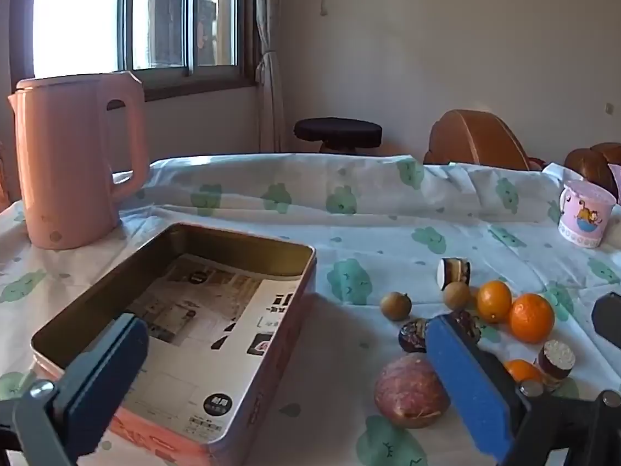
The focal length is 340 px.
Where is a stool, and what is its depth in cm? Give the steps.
Location: (339, 134)
Edge pixels: (294, 132), (381, 138)
Size in pixels = sqrt((381 - 294)**2 + (138 - 132)**2) = 87 px
Real size ~ 56.9 cm
Depth = focal length * real size / size in pixels = 340 * 56.9 / 87 = 222.4 cm
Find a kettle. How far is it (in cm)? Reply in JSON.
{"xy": [71, 194], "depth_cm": 34.9}
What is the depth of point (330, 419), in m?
0.182
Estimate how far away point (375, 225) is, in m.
0.427
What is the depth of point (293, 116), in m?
2.594
